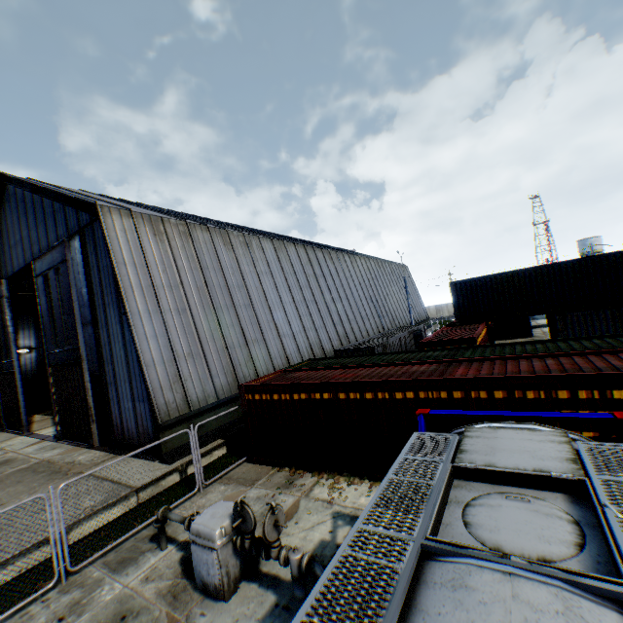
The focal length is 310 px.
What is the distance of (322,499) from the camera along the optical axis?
8.73 meters

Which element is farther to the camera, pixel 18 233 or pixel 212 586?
pixel 18 233

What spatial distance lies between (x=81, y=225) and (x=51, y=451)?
11639 mm

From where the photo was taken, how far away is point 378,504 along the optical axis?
3.35 m

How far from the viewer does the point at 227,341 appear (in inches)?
636

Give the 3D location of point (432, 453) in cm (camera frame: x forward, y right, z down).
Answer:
(427, 166, 194)

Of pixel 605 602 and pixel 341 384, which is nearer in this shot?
pixel 605 602

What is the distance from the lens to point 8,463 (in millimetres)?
15117

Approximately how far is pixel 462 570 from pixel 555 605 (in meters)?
0.57

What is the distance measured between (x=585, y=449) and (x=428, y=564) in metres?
2.65

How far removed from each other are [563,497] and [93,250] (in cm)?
1764

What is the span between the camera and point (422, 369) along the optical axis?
987 cm

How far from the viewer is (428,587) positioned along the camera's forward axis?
2352mm

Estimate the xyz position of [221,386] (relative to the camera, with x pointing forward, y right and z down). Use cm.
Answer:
(1483, -429, 359)

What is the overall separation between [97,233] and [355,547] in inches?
640

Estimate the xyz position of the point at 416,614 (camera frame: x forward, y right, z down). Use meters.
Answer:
(2.17, 0.73, 2.11)

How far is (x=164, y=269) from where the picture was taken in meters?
14.8

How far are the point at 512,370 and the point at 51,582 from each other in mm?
12235

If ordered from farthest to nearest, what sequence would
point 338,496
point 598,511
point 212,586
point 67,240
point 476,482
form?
point 67,240 → point 338,496 → point 212,586 → point 476,482 → point 598,511

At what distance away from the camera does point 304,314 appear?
74.6 ft

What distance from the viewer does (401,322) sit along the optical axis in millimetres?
39719

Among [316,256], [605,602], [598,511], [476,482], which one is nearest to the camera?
[605,602]
